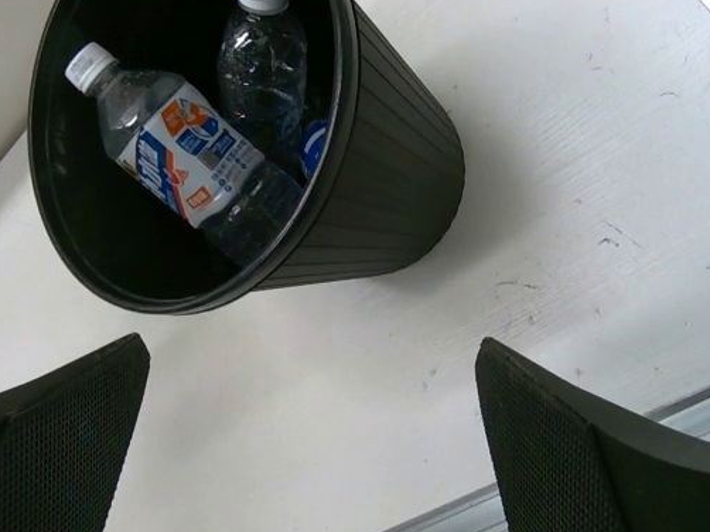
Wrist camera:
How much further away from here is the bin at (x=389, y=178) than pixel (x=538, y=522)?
22.1 cm.
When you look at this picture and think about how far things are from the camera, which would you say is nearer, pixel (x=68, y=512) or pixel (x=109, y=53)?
Pixel (x=68, y=512).
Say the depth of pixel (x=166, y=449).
65.1 cm.
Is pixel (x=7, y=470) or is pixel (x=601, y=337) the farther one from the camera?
Pixel (x=601, y=337).
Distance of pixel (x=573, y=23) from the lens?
46.0 cm.
